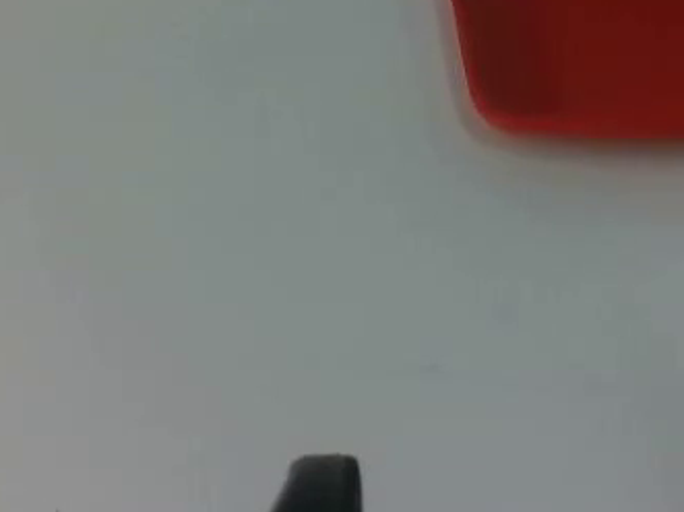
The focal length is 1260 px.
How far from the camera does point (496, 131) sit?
1.730ft

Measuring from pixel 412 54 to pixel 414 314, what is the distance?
140mm

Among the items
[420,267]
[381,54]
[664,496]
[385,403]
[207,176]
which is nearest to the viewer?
[664,496]

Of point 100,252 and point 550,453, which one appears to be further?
point 100,252

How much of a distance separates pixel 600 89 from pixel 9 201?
0.251m

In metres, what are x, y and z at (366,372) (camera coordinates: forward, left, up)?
(0.462, -0.009, -0.042)

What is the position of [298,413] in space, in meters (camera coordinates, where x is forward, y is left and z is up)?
(0.454, 0.015, -0.056)

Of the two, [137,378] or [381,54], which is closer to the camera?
[137,378]

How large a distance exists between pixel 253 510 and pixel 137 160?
170 millimetres

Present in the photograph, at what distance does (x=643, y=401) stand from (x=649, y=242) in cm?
7.1

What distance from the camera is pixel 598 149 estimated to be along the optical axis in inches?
20.37

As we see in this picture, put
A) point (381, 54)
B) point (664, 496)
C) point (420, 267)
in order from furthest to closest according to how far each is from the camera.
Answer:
point (381, 54) → point (420, 267) → point (664, 496)

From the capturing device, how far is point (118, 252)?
504 millimetres

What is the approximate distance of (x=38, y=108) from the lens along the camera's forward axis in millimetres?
555

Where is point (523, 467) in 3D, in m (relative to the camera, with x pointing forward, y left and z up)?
(0.435, -0.062, -0.072)

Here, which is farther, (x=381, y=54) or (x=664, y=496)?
(x=381, y=54)

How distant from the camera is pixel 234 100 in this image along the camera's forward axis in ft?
1.801

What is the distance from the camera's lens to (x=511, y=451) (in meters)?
0.439

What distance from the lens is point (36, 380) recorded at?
471mm

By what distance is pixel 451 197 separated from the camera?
1.666ft

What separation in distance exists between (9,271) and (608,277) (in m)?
0.233

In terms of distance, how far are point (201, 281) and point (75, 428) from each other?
0.074m

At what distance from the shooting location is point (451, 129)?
1.739 feet
